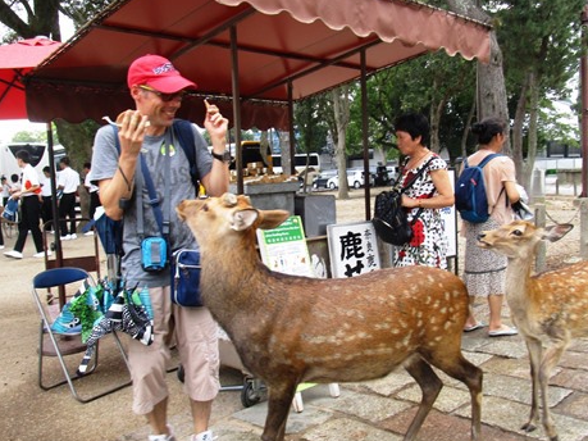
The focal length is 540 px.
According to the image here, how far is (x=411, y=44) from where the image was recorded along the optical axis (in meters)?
3.98

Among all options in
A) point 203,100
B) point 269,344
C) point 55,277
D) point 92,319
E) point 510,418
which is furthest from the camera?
point 203,100

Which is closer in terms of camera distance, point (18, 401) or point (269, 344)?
point (269, 344)

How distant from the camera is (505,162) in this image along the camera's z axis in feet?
14.6

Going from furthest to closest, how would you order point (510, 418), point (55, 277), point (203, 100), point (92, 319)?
point (203, 100) → point (55, 277) → point (92, 319) → point (510, 418)

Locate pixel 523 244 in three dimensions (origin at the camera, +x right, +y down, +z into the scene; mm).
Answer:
(1374, 142, 3150)

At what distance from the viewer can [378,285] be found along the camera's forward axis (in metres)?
2.73

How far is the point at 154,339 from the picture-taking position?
2.74 meters

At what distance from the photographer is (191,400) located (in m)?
2.88

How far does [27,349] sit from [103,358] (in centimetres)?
95

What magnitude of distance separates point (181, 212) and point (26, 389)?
2760 mm

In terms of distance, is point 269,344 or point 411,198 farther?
point 411,198

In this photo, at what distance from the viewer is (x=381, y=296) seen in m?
2.66

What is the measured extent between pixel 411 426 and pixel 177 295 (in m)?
1.43

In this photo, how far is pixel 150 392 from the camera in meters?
2.77

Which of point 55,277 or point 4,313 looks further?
point 4,313

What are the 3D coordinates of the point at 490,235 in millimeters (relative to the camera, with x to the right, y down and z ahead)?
(1182, 89, 3180)

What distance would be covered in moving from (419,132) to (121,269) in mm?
2364

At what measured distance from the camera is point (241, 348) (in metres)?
2.53

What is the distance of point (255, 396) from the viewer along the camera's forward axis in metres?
3.74

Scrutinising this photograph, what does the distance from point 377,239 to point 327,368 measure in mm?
2274

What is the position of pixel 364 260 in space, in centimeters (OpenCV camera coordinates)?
(61, 34, 458)

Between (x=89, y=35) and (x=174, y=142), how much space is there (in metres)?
1.98
